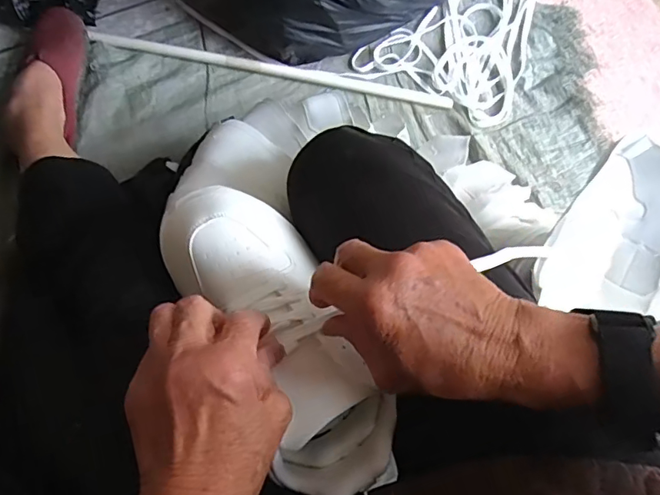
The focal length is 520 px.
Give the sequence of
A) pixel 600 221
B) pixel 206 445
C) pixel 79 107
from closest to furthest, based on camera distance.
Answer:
pixel 206 445 < pixel 600 221 < pixel 79 107

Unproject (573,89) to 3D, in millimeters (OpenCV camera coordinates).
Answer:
(407, -264, 865)

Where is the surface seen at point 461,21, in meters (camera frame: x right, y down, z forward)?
(0.220, -0.379, 0.870)

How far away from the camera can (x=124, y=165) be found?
80.5cm

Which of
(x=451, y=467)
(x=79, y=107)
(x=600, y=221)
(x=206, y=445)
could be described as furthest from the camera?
(x=79, y=107)

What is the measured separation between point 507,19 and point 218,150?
1.973ft

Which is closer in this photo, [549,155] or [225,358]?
[225,358]

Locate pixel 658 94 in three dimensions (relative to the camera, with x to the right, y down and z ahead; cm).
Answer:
(56.4, -26.2, 88.8)

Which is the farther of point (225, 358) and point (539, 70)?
point (539, 70)

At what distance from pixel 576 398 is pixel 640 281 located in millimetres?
420

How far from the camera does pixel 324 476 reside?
0.376 meters

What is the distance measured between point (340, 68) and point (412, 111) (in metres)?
0.137

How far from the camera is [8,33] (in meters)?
0.878

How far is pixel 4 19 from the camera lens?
862 mm

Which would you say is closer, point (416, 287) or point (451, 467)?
point (416, 287)

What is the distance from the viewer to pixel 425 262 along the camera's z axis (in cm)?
28.5

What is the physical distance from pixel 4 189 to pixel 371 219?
26.64 inches

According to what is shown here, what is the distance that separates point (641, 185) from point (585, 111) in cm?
34.4

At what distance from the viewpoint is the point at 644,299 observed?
60.0 cm

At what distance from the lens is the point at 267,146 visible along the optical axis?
0.566 meters

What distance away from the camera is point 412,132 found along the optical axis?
842 mm

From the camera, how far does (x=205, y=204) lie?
1.305 ft

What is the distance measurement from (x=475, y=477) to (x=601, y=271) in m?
0.379
